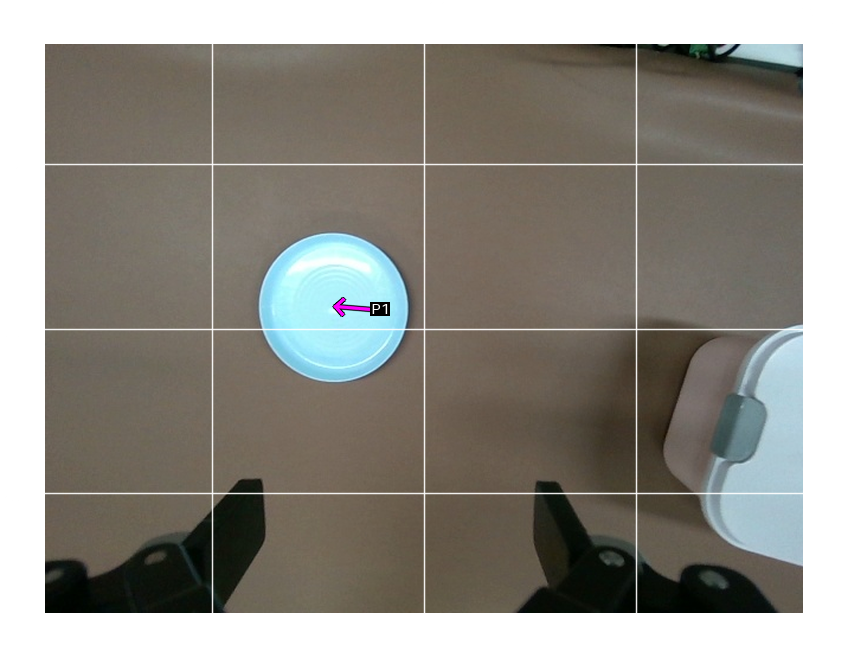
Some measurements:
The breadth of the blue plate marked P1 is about 18.6 cm.
